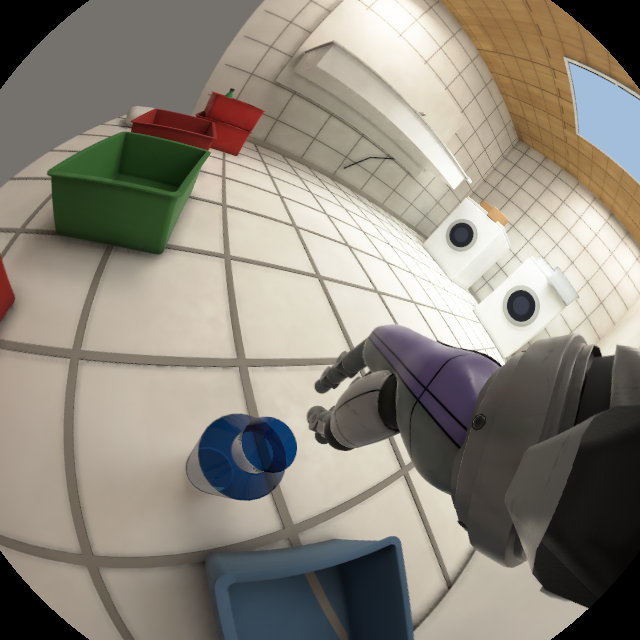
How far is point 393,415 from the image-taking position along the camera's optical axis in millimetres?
79

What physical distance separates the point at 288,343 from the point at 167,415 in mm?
289

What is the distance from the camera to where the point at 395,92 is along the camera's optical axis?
1.068m

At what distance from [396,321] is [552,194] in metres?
3.604

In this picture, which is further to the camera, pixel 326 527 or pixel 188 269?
pixel 188 269

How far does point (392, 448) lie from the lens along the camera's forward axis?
46.9cm

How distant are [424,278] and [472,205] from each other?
150.6 cm

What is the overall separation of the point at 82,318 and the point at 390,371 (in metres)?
0.457

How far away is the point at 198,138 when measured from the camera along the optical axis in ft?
2.037

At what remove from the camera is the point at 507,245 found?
2158 millimetres

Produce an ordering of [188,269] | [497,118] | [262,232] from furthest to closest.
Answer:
[497,118] > [262,232] > [188,269]

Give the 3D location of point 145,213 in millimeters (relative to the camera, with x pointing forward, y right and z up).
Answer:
(347, -344, 210)

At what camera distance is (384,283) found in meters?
1.044

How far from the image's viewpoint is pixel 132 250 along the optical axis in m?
0.398

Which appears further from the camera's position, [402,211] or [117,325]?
[402,211]

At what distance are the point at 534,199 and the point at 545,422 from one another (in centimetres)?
405.6

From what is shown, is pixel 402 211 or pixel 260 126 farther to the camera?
pixel 402 211

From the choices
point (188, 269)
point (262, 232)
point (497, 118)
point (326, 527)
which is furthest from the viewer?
point (497, 118)

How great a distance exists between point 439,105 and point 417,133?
3.338ft

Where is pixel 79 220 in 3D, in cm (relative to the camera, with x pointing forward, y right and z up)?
(28.3, -50.7, 21.0)

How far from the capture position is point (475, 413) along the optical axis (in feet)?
0.156

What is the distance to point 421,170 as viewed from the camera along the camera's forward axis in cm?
235.1

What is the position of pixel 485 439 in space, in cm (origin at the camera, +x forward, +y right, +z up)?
(3.8, 3.6, -2.6)
